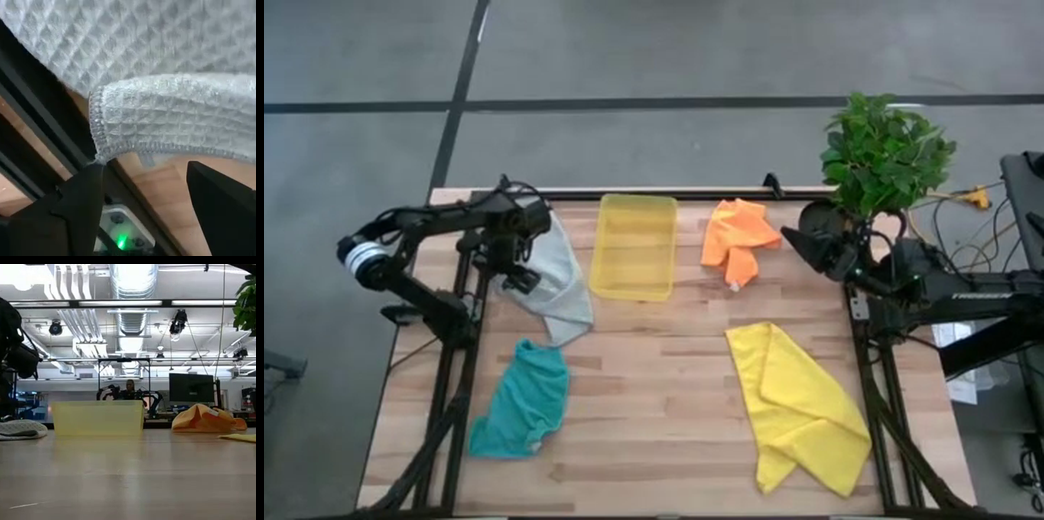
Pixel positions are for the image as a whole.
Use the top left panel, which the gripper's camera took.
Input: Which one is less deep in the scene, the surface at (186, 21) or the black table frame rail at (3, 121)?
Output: The surface at (186, 21).
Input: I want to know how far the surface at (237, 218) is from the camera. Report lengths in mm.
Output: 66 millimeters.
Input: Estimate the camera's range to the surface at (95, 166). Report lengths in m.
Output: 0.097 meters.
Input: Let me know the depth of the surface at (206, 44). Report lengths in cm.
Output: 8.7 centimeters.
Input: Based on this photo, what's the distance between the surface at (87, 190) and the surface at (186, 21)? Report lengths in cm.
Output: 6.8 centimeters.
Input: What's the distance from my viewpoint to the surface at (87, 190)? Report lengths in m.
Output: 0.075 meters.
